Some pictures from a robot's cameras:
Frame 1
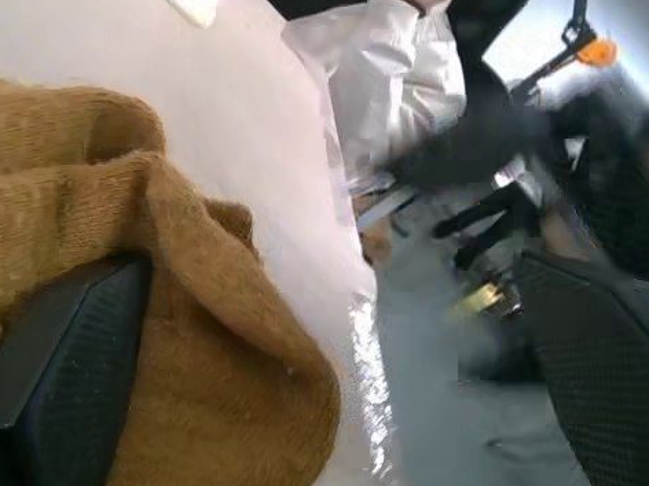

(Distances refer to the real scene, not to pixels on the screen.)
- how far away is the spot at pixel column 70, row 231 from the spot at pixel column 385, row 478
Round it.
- 6 inches
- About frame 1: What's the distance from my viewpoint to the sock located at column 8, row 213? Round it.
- 3 inches
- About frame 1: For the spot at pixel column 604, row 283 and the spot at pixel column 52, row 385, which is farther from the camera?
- the spot at pixel column 604, row 283
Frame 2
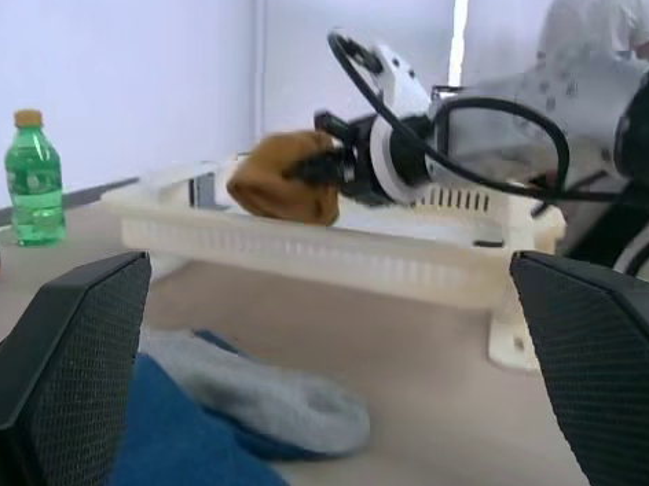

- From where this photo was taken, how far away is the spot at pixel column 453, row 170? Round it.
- 14 inches
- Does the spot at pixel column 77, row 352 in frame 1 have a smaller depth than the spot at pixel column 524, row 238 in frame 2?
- yes
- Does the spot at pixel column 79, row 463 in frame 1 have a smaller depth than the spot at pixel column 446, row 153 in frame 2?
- yes
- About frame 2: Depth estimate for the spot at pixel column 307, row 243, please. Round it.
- 15 inches
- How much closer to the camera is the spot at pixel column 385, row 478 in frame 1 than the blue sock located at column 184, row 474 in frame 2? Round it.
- 3 inches
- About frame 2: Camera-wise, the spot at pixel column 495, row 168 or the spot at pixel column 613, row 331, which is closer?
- the spot at pixel column 613, row 331
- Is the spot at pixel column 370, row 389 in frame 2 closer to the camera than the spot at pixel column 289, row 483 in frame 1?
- no
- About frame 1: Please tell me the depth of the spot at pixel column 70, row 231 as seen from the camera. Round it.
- 3 inches
